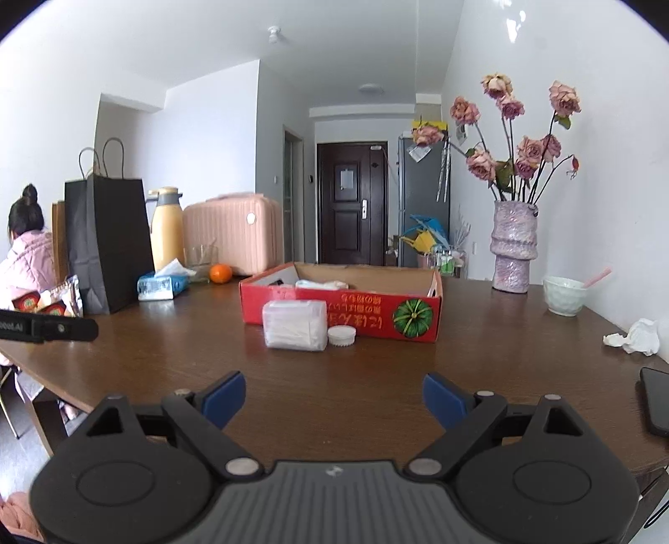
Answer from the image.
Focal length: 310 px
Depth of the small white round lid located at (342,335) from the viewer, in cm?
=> Around 43.1 cm.
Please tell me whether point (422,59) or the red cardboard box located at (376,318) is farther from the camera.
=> I'd go with point (422,59).
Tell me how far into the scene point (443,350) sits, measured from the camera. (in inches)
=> The camera is 16.1 in from point (443,350).
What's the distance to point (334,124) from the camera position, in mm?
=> 4526 mm, roughly.
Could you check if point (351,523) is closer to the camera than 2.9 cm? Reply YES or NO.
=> NO
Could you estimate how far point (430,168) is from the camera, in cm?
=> Somewhere near 294.3 cm.
